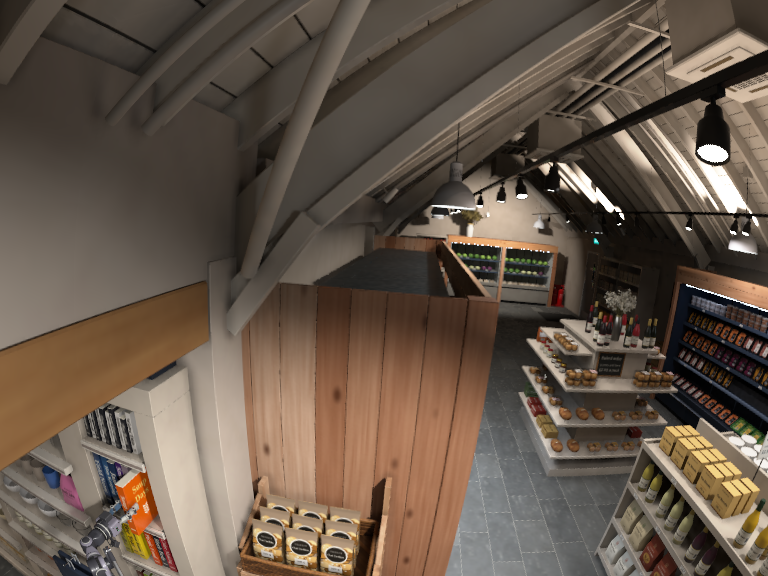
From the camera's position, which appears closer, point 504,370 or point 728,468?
point 728,468

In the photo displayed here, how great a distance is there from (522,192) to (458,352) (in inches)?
74.02

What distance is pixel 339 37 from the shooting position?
0.624m

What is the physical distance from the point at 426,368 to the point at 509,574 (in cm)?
218.9

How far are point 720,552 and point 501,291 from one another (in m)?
11.353

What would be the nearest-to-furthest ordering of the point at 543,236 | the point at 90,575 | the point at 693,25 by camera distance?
1. the point at 90,575
2. the point at 693,25
3. the point at 543,236

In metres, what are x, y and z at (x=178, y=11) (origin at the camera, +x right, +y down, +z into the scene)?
(-0.461, -0.620, 0.649)

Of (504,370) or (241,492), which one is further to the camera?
(504,370)

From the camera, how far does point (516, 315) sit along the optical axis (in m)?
10.843

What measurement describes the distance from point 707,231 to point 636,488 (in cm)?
481.8

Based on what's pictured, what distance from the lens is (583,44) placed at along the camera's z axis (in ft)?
9.715

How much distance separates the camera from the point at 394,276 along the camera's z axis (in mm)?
2869

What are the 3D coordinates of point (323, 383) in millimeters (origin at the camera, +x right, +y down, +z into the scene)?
(-236, 373, 1500)

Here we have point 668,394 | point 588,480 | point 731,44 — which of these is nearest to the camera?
point 731,44

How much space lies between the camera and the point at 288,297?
1.453 metres

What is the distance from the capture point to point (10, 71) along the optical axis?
13.18 inches

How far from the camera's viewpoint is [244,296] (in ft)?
4.008

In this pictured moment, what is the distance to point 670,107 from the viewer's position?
0.880 metres

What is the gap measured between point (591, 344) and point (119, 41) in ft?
13.620

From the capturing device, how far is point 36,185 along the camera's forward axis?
0.464 metres

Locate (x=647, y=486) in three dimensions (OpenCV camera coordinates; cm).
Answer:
(185.4, 139.7, 210.2)

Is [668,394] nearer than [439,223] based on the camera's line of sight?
Yes

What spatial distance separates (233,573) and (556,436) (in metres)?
3.540
